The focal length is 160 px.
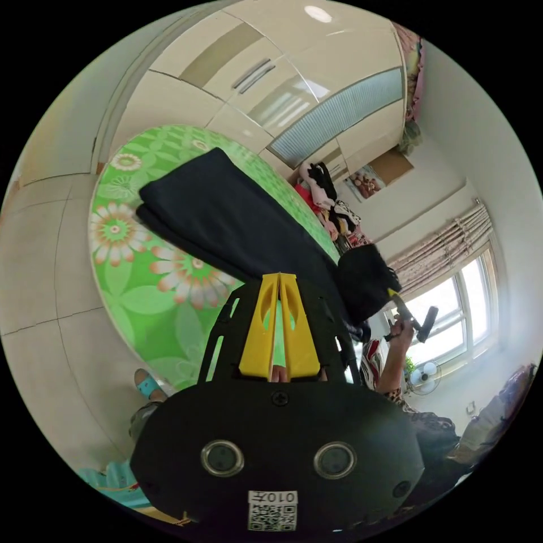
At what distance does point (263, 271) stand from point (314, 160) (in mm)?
1527

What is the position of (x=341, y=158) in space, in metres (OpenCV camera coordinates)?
(0.746, -1.286, 1.357)

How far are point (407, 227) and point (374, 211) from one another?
0.543 m

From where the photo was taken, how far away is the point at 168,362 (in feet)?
0.438

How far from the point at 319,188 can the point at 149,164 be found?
1339mm

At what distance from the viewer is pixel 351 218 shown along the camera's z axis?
1.766 metres

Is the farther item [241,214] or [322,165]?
[322,165]

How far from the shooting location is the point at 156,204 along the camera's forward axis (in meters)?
0.168

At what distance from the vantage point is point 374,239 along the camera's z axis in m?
2.031

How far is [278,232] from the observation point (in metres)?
0.420

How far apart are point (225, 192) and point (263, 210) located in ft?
0.415

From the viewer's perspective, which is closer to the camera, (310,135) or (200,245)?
(200,245)

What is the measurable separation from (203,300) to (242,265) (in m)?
0.091

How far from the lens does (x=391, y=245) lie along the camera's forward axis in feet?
6.025

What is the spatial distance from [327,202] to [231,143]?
1112 millimetres

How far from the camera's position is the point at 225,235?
258mm

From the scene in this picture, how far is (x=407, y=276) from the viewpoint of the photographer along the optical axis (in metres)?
1.674

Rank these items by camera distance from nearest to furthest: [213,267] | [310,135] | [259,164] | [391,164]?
[213,267] < [259,164] < [310,135] < [391,164]

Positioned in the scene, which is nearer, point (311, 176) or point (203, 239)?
point (203, 239)

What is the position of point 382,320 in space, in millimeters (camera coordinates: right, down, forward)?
(1627, 651, 1990)

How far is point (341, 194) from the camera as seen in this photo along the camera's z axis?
2.152m

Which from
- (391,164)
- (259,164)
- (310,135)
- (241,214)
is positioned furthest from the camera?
(391,164)

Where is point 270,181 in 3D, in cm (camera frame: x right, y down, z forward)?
(-1.0, -43.4, 66.0)
